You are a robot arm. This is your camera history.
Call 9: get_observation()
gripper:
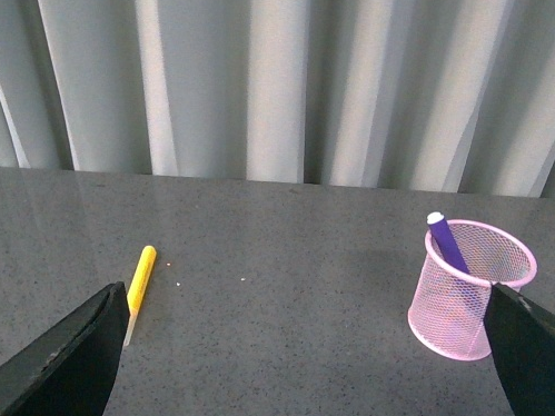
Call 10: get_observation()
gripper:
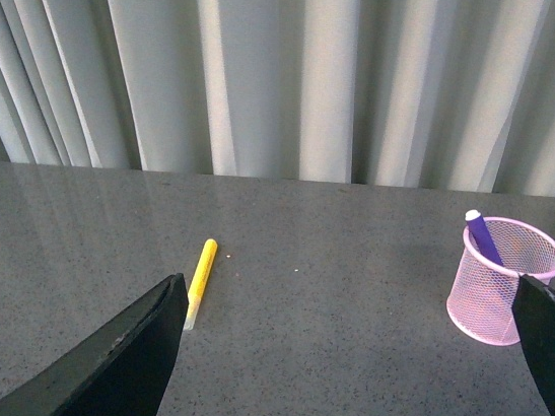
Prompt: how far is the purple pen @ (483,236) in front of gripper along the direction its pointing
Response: Roughly 24.1 centimeters ahead of the tips.

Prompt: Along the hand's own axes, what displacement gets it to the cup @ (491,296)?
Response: 15.9 centimeters right, 18.8 centimeters down and 20.1 centimeters forward.

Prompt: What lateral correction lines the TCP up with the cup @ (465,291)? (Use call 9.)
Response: 15.6 centimeters right to line up with the cup @ (465,291).

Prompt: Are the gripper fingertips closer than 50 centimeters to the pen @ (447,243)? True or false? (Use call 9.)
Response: true

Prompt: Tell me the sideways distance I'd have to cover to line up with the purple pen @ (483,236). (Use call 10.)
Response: 15.8 centimeters right, more or less.

